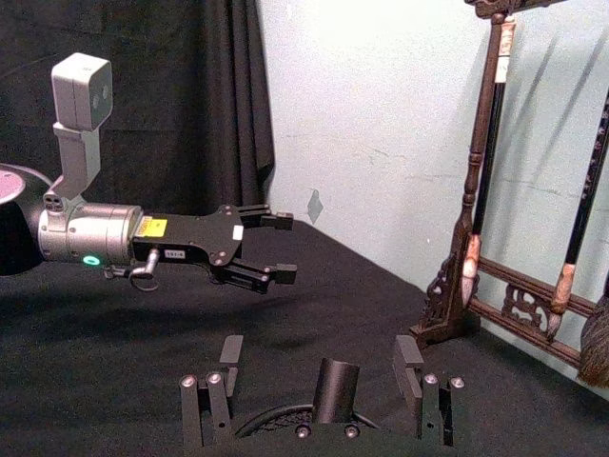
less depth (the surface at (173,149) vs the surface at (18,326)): surface at (18,326)
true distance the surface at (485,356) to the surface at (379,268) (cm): 24
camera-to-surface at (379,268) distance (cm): 61
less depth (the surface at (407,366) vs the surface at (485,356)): surface at (407,366)
